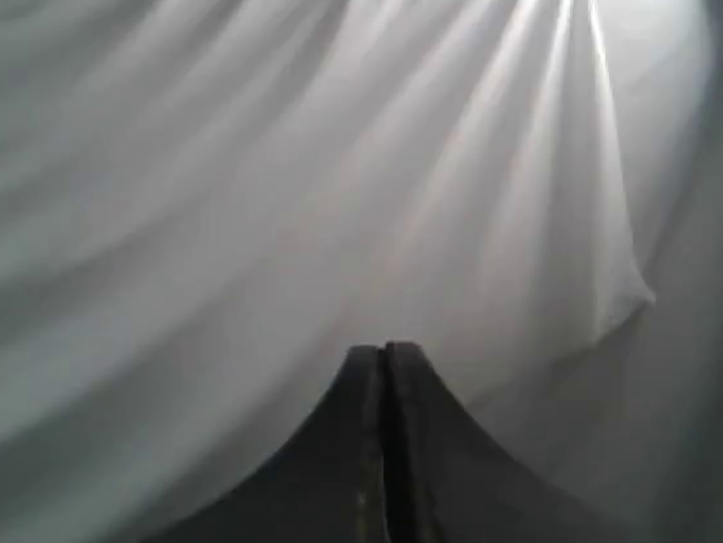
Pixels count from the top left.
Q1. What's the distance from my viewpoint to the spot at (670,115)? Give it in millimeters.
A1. Around 1134 millimeters

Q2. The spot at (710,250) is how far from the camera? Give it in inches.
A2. Around 46.3 inches

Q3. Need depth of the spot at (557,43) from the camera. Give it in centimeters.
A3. Around 107.8 centimeters

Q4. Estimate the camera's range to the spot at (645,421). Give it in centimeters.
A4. Around 120.3 centimeters

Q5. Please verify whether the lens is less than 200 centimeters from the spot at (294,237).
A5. Yes

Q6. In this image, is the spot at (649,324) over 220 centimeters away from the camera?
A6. No

